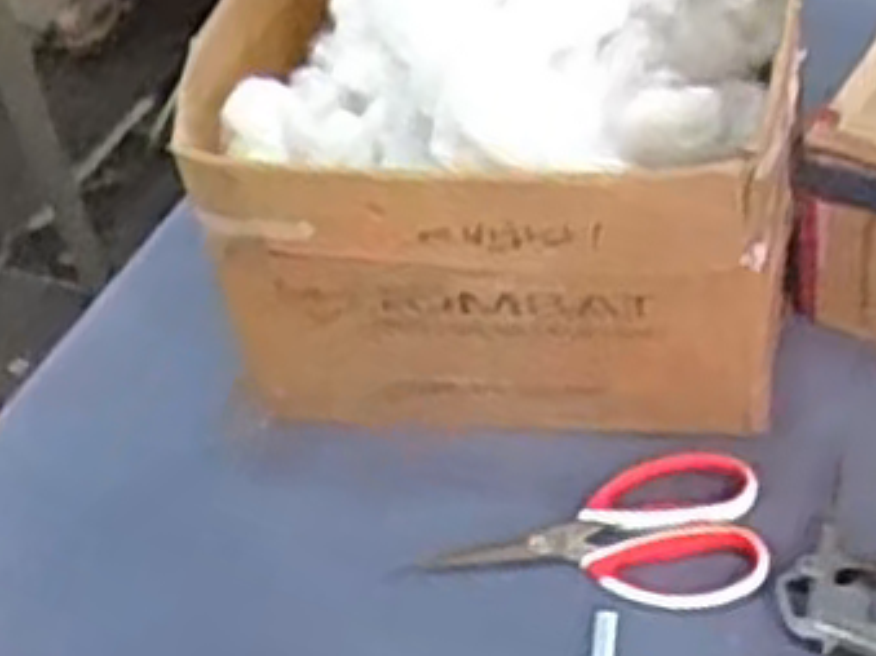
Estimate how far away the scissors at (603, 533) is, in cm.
88.9
